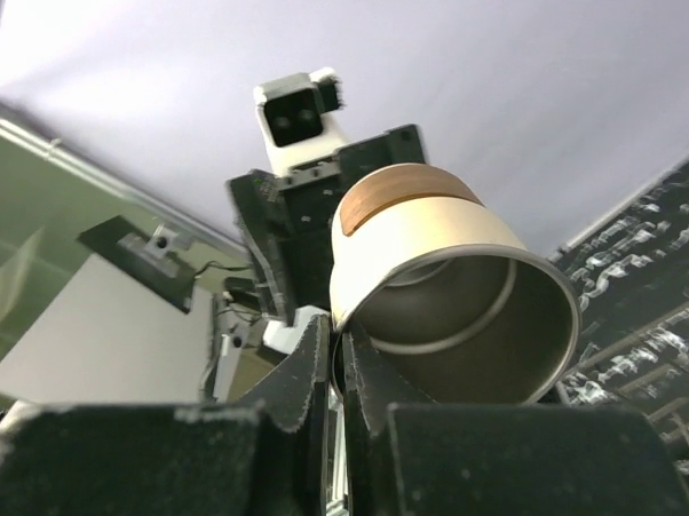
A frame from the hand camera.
what's the gap in depth from the spot at pixel x=667, y=283 to the spot at pixel x=572, y=258
In m, please. Answer: 0.161
Give me the depth of the spot at pixel x=229, y=7. In m, please. Answer: 0.624
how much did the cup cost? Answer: can't tell from the photo
Not the pixel distance, the real one: how far is the spot at pixel x=229, y=7 from the spot at pixel x=572, y=258? In m, please. Answer: 0.655
Which is further off, the spot at pixel x=568, y=295 or the cream mug at x=452, y=286? Answer: cream mug at x=452, y=286
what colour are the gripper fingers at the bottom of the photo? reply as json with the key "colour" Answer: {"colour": "black"}
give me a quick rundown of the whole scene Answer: a wrist camera looks past dark gripper fingers at a cream cup tipped so its open mouth faces the camera. behind it there's a black and white robot arm or similar device against a pale surface. there's a dark cloth or mat with white markings on the right, and a greenish area with some equipment on the left.
